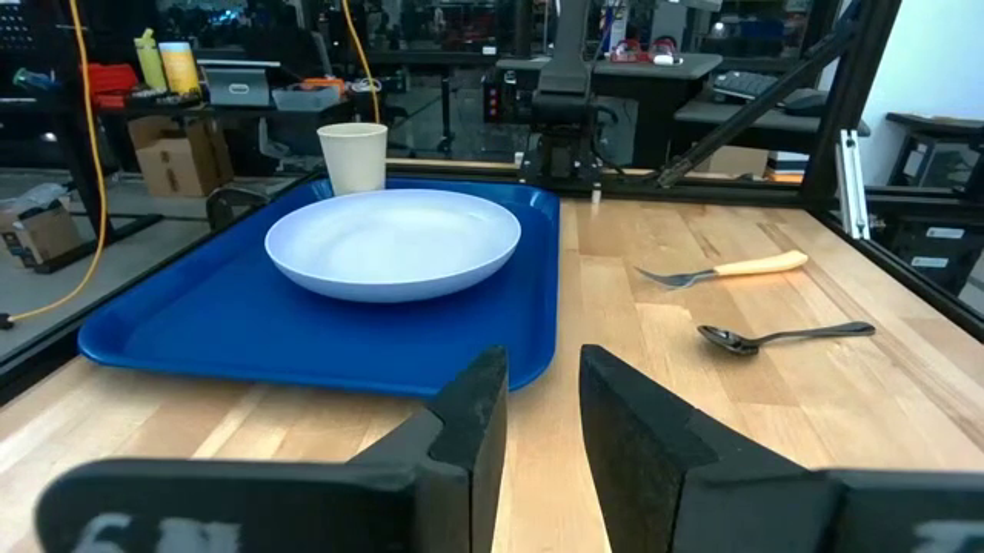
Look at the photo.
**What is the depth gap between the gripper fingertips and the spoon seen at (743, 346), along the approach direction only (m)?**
Roughly 0.246 m.

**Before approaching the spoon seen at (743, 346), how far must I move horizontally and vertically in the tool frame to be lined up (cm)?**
Shift 17.9 cm right and 12.2 cm down.

